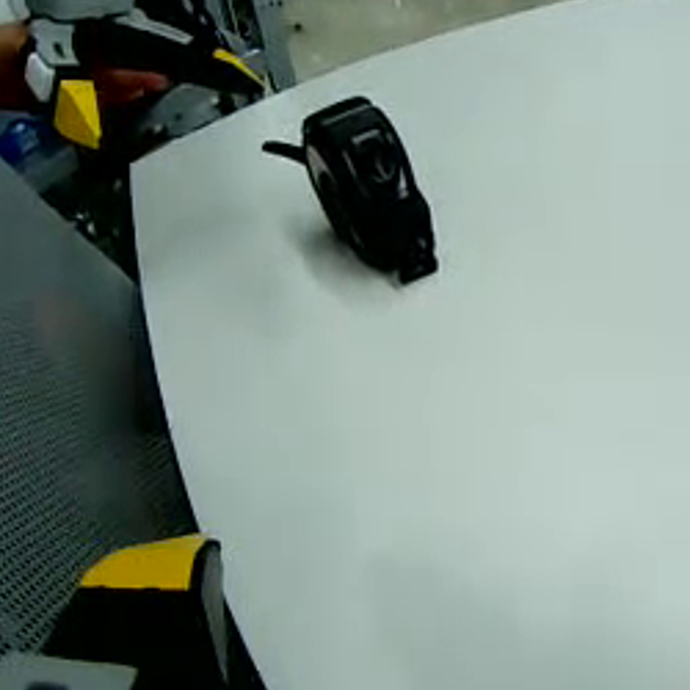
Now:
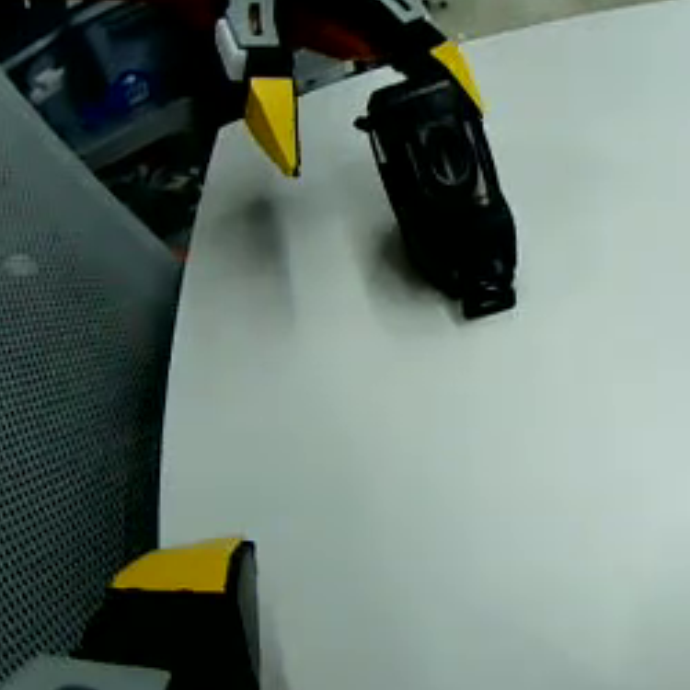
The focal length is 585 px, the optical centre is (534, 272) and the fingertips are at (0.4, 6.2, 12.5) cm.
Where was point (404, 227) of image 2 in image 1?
[337, 220]
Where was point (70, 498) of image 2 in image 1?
[79, 500]
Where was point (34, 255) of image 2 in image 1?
[12, 285]
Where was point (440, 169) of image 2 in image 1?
[374, 171]
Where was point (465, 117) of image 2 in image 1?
[385, 129]
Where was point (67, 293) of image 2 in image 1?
[45, 317]
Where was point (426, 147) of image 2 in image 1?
[361, 155]
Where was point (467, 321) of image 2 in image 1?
[403, 286]
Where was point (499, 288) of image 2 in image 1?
[424, 258]
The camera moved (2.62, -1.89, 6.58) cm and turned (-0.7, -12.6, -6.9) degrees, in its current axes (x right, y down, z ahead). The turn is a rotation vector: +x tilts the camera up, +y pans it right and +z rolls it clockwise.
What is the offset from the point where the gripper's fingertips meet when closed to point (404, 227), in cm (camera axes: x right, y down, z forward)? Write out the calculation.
Same point in image 1: (337, 220)
Lens distortion: too large to triangulate
Depth ≈ 27.4 cm
Right of the camera = (x - centre x) · depth / focal length = (404 - 534) · 27.4 / 585 = -6.1 cm
Down from the camera = (y - centre y) · depth / focal length = (227 - 272) · 27.4 / 585 = -2.1 cm
From the fingertips = (right, down, depth) - fingertips = (-6.1, -2.1, 27.4) - (0.4, 6.2, 12.5) = (-6.5, -8.3, 14.9) cm
Between the fingers? no
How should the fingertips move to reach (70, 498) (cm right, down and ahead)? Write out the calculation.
Same point in image 1: (79, 500)
Lens distortion: too large to triangulate
Depth ≈ 15.9 cm
Right of the camera ≈ -17.8 cm
Down from the camera ≈ 8.6 cm
From the fingertips = (right, down, depth) - fingertips = (-17.8, 8.6, 15.9) - (0.4, 6.2, 12.5) = (-18.2, 2.4, 3.4) cm
Between the fingers? no
